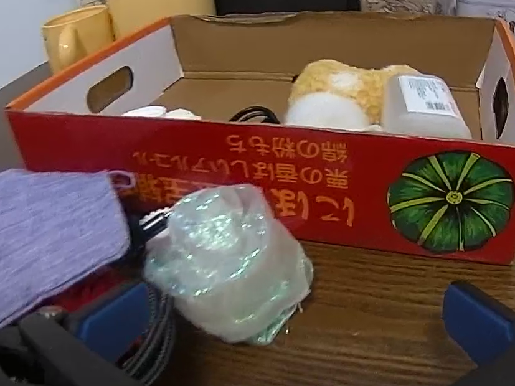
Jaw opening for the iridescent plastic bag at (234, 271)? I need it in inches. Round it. I'd estimate 3 inches.
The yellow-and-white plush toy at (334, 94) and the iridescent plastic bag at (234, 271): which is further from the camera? The yellow-and-white plush toy is the farther one.
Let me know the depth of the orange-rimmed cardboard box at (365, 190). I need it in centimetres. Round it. Roughly 22 centimetres.
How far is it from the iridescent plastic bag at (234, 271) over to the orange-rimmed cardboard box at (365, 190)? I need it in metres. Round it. That's roughly 0.08 metres.
